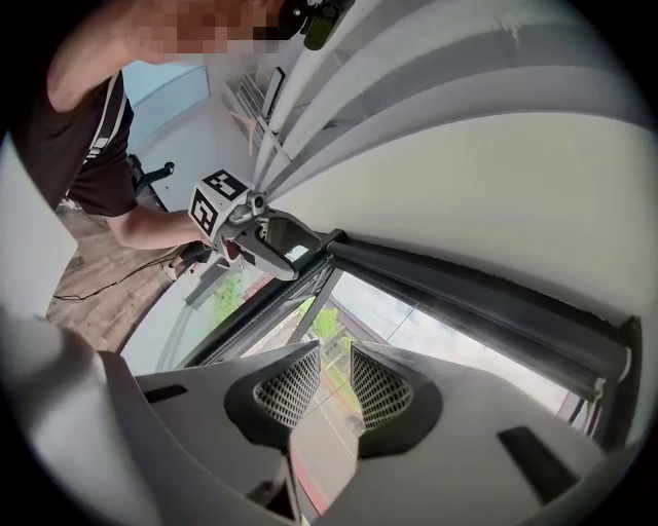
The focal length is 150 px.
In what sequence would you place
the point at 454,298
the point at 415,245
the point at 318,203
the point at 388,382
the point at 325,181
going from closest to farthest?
1. the point at 388,382
2. the point at 454,298
3. the point at 415,245
4. the point at 325,181
5. the point at 318,203

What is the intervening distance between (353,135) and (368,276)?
53.9cm

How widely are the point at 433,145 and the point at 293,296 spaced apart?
0.580 meters

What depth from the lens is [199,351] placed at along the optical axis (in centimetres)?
47.8

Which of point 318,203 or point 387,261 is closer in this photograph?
point 387,261

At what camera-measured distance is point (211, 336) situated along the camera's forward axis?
0.511 meters

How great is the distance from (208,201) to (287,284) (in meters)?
0.446

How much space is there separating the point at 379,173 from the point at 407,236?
0.171 m

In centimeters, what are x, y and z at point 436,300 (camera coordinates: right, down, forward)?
(21.2, 6.9, 27.1)

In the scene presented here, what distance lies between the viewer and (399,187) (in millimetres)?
279

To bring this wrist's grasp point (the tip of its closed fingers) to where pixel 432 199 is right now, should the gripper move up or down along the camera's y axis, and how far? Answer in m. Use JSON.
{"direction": "up", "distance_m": 0.174}

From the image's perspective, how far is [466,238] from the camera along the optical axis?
9.16 inches

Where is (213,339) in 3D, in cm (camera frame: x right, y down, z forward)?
(-46.3, 29.2, 49.7)

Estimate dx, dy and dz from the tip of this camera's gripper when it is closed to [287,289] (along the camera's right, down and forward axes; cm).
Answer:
(-15.3, 3.4, 46.0)

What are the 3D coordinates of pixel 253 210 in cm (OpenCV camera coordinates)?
(-11.6, -8.5, 21.4)

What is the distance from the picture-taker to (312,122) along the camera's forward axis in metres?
0.549

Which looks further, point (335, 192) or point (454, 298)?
point (335, 192)

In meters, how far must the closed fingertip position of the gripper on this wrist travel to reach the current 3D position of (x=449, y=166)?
0.282

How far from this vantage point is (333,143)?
592 millimetres

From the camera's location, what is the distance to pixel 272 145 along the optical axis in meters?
1.055

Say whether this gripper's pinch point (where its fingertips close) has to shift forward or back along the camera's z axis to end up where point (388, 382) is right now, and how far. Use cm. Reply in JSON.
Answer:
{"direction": "back", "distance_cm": 4.2}

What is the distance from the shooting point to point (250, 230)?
0.666 feet

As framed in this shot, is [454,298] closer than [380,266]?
Yes

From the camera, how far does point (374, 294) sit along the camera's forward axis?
43.2 cm

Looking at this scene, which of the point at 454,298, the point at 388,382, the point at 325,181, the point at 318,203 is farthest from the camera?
the point at 318,203

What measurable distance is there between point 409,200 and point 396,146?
11.1 centimetres

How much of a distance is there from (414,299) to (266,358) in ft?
1.056
